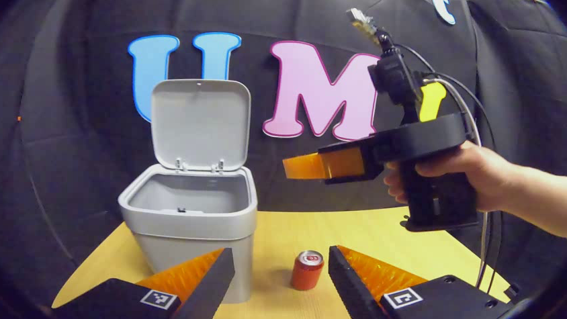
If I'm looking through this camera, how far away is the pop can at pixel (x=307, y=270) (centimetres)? Looks like 38.7 cm.
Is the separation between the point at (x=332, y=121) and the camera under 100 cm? Yes
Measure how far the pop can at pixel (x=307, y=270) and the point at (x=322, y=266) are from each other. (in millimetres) ~33 mm
